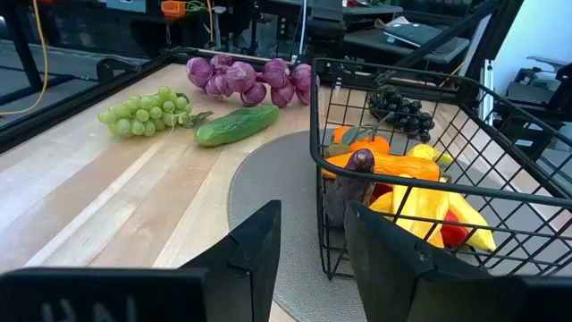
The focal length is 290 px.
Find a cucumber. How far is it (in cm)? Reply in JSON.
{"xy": [239, 124], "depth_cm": 42.9}
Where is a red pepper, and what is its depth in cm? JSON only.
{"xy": [453, 233], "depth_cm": 27.2}
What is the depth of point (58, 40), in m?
2.764
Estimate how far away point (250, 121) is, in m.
0.441
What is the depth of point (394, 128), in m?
0.490
